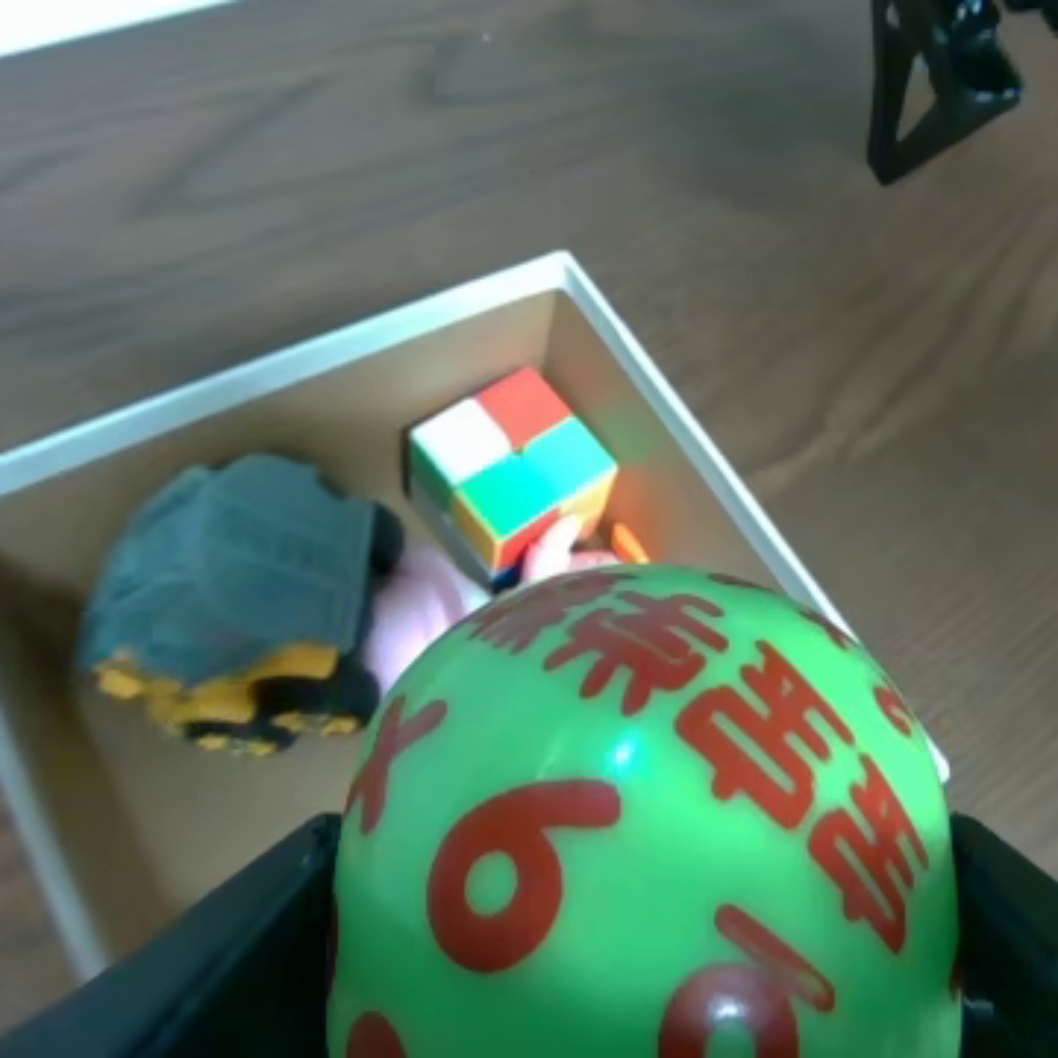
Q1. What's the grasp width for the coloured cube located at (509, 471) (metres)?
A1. 0.055 m

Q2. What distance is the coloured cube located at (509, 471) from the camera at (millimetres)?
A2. 303 mm

